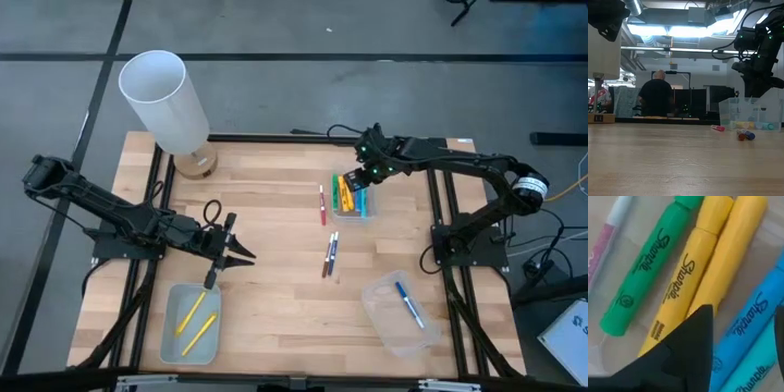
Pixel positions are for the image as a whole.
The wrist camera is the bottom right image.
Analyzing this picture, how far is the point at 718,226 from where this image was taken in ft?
0.576

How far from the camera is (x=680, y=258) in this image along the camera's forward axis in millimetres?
185

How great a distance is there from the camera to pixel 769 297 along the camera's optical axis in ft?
0.552

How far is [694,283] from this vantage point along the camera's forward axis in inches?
7.13

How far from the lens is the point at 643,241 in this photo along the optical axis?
210 mm

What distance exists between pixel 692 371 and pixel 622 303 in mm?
135

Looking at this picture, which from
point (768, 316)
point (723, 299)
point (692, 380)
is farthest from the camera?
point (723, 299)

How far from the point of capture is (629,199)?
0.210 meters

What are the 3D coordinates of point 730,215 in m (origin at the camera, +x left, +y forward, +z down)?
(-0.028, 0.176, -0.049)

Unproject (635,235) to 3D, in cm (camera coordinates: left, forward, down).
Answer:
(3.6, 21.1, -4.2)

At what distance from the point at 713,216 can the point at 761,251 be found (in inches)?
1.60

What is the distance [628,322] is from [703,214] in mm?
89

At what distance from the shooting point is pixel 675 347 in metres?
0.074

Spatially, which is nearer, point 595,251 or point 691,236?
point 691,236

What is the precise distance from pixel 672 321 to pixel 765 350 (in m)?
0.060

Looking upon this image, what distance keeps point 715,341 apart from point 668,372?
0.138 meters

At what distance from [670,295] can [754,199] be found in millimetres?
78

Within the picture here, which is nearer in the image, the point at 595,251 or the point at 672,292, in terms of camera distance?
the point at 672,292

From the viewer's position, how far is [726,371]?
180 millimetres

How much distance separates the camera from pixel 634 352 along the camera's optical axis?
0.711 feet

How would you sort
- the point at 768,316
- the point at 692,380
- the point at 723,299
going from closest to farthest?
the point at 692,380, the point at 768,316, the point at 723,299

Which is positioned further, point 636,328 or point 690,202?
point 636,328

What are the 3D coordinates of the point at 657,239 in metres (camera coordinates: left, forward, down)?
(0.018, 0.185, -0.035)
